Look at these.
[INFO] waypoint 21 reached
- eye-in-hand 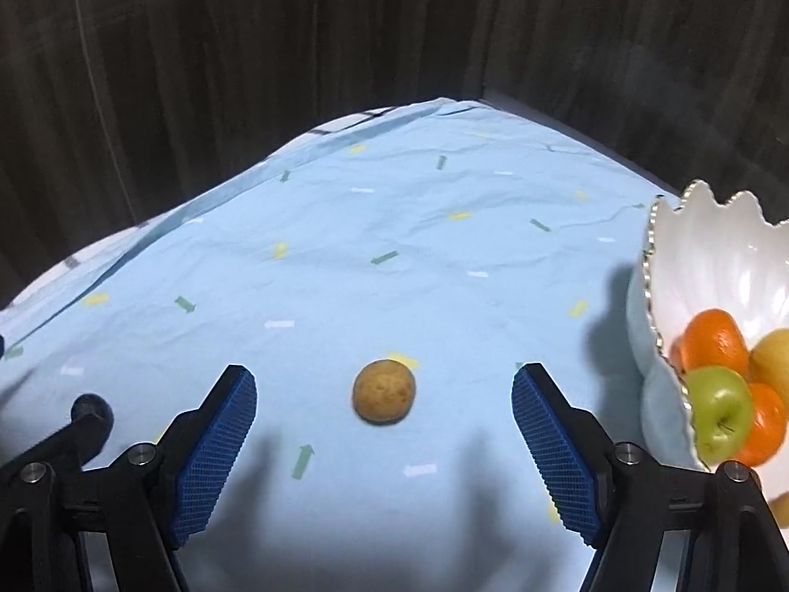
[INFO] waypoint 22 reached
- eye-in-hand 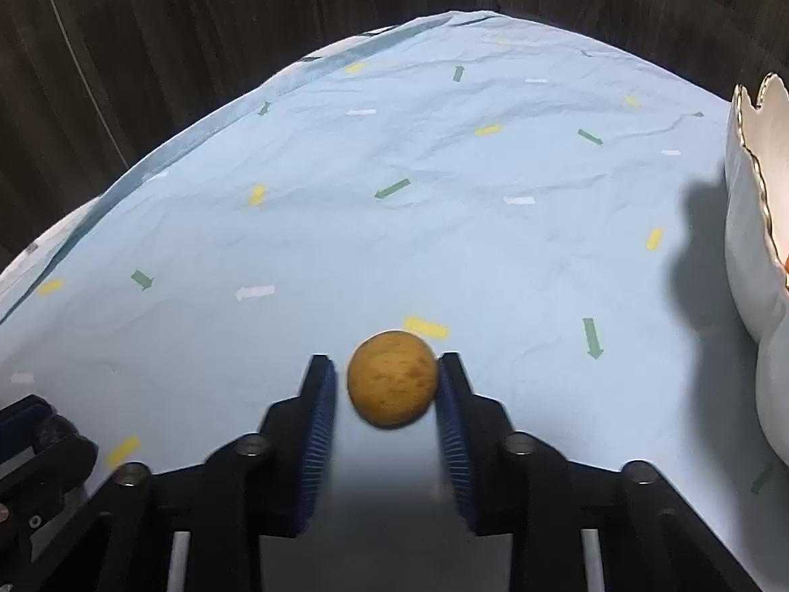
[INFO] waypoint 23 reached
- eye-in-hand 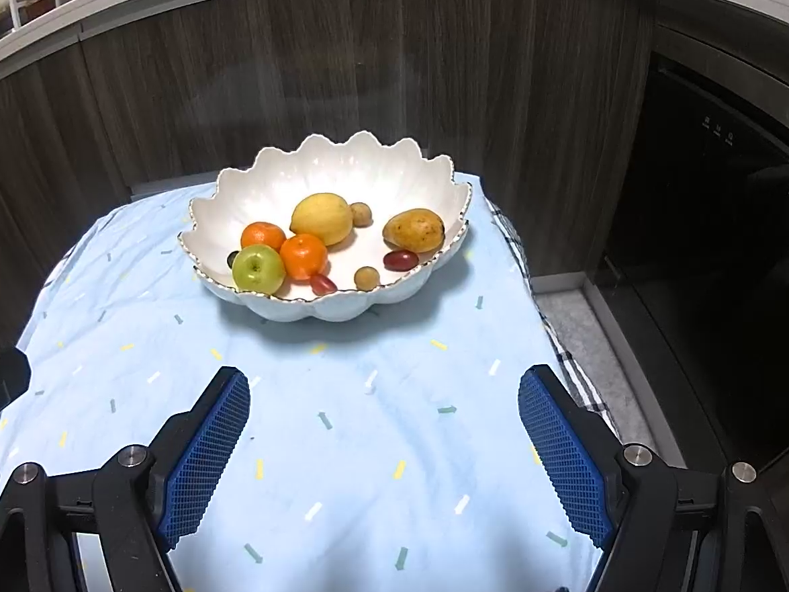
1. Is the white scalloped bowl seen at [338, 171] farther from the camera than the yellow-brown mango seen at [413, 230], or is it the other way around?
The white scalloped bowl.
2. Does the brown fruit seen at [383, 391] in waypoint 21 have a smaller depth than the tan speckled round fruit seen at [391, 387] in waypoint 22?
No.
